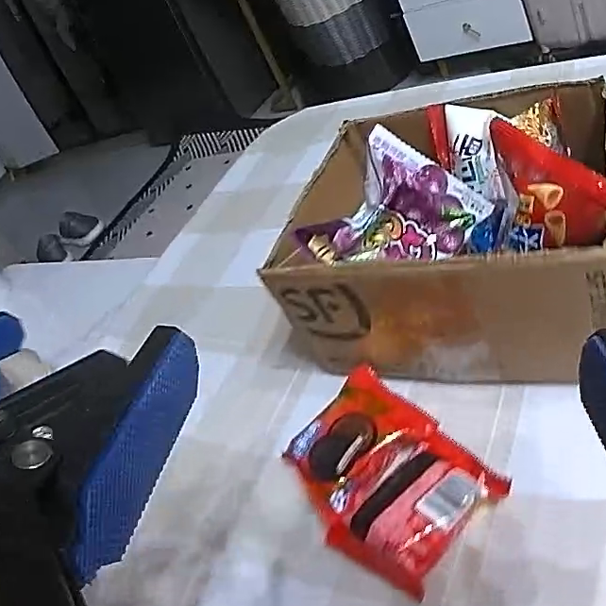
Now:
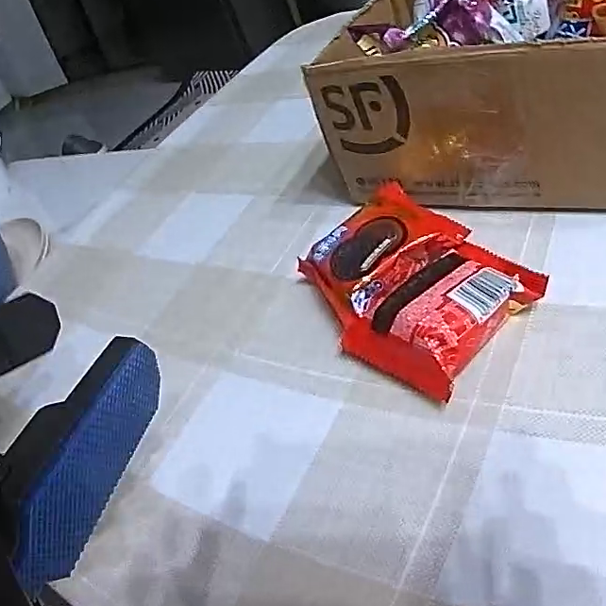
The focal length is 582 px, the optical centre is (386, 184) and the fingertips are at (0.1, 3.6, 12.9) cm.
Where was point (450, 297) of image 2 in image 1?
[417, 508]
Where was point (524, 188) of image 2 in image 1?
[489, 370]
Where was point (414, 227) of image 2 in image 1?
[384, 422]
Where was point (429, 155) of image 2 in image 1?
[394, 343]
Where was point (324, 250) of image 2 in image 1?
[302, 446]
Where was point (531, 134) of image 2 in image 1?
[491, 330]
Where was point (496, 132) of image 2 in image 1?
[456, 328]
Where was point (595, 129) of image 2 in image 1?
[553, 322]
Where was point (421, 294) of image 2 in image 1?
[392, 502]
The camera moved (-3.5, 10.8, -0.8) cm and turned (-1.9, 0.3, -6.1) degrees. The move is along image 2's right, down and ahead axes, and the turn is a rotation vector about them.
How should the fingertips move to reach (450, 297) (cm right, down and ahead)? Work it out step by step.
Match in image 1: (417, 508)
Lens distortion: too large to triangulate
Estimated depth ≈ 29.2 cm
Right of the camera ≈ 3.3 cm
Down from the camera ≈ 5.8 cm
Offset = (right, down, depth) - fingertips = (3.3, 5.8, 29.2) - (0.1, 3.6, 12.9) = (3.2, 2.2, 16.3) cm
Would the fingertips close on that exact spot? no
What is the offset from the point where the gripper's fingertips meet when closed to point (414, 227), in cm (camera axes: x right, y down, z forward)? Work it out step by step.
Match in image 1: (384, 422)
Lens distortion: too large to triangulate
Estimated depth ≈ 34.6 cm
Right of the camera = (x - centre x) × depth / focal length = (414 - 386) × 34.6 / 582 = 1.7 cm
Down from the camera = (y - centre y) × depth / focal length = (227 - 184) × 34.6 / 582 = 2.6 cm
Offset = (right, down, depth) - fingertips = (1.7, 2.6, 34.6) - (0.1, 3.6, 12.9) = (1.6, -1.0, 21.7) cm
Would the fingertips close on that exact spot? no
